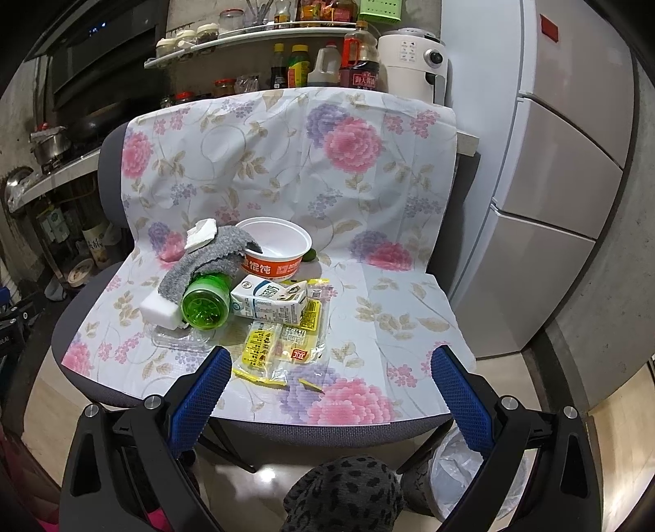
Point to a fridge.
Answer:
(552, 184)

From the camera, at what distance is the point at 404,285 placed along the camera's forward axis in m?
0.475

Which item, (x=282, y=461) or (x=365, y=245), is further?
(x=282, y=461)

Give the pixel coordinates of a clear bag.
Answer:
(462,470)

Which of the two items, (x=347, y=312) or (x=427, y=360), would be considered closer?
(x=427, y=360)

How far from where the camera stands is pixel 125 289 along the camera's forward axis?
0.428m

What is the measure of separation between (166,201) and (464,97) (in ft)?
2.665

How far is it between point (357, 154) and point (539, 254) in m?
0.538

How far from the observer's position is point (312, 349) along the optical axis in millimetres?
345

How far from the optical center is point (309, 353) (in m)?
0.339

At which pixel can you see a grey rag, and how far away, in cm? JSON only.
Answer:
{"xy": [208, 257], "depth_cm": 33.6}

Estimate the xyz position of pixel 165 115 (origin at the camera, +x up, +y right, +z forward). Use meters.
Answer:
(0.358, -0.360, 0.374)

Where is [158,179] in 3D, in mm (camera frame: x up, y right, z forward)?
(216, -372, 423)

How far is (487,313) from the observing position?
0.651 meters

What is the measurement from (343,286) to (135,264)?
20.05 inches

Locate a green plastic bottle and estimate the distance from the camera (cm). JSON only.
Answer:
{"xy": [204, 305], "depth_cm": 30.2}

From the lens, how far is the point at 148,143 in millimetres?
392

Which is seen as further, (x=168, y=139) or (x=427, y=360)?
(x=168, y=139)

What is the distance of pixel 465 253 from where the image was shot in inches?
23.53

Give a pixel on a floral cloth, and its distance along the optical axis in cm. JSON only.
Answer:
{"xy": [368, 310], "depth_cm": 42.5}

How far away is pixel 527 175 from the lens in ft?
1.200

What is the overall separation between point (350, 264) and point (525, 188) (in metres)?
0.428

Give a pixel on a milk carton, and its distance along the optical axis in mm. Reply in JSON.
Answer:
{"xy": [269, 300], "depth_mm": 340}
